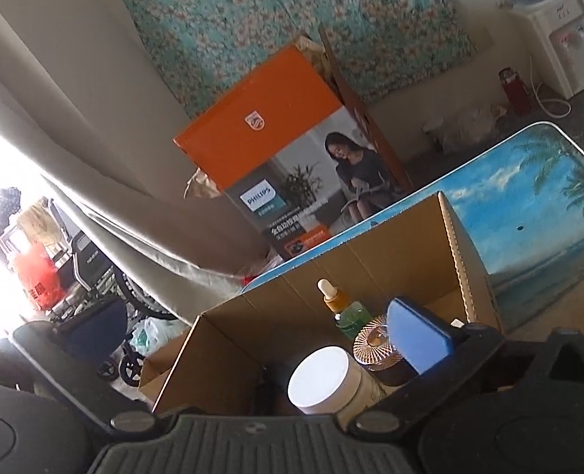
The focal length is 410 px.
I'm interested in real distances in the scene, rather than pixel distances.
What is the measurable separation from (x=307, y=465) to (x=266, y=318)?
432 millimetres

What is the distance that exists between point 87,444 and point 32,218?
2.639 meters

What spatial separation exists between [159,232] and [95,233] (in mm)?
288

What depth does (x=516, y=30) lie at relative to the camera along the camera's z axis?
4.470ft

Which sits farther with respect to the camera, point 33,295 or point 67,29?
point 33,295

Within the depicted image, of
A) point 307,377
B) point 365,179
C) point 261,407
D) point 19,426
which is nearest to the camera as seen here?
point 19,426

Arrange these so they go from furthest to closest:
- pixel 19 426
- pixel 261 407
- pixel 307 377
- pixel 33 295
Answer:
pixel 33 295, pixel 261 407, pixel 307 377, pixel 19 426

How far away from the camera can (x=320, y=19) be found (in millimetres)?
1530

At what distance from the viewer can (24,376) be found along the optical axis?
6.9cm

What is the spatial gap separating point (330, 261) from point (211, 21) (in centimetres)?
157.7

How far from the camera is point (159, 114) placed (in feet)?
5.585

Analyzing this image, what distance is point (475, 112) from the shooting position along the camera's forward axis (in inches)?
60.96

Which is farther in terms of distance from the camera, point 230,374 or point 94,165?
point 94,165

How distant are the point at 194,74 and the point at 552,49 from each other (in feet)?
5.022

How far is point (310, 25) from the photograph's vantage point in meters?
1.552

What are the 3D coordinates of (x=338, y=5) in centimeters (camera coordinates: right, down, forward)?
(20.2, -92.3, 148.2)

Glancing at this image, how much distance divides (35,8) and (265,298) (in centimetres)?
160.7

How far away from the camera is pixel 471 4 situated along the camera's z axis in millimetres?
1356

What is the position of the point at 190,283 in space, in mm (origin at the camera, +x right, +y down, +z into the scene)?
(-402, 191, 1633)

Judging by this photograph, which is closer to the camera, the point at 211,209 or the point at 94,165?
the point at 94,165

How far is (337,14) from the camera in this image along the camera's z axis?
1.506 meters

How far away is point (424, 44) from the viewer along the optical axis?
149.6 cm

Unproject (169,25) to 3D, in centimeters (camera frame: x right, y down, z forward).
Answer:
(-54.5, -95.7, 165.2)
